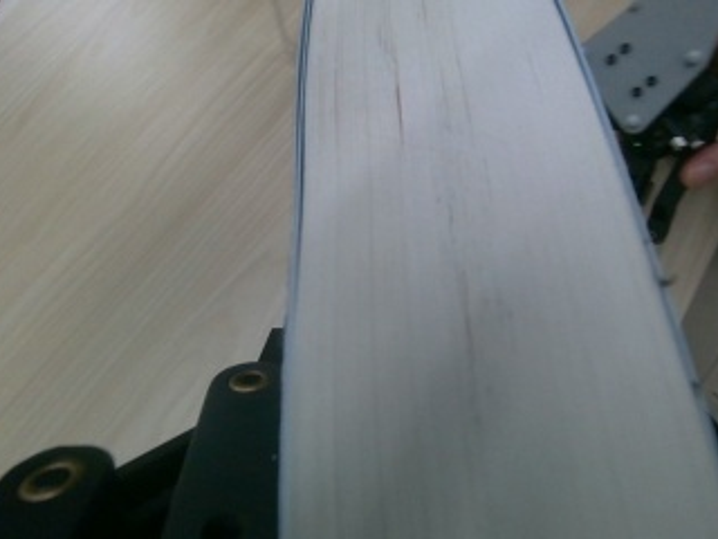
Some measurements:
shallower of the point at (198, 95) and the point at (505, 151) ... point at (505, 151)
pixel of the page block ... (481, 293)
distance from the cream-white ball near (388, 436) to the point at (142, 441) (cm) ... cream-white ball not visible
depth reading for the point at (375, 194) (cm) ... 7.6
